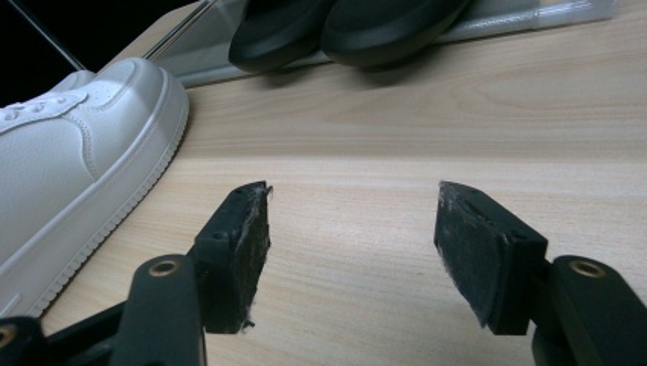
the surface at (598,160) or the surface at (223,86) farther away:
surface at (223,86)
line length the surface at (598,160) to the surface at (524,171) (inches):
1.0
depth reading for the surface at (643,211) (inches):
4.4
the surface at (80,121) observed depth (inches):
8.5
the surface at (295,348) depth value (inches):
5.0
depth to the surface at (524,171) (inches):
5.4
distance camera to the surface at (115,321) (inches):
2.5
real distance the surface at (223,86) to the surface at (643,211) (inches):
11.7
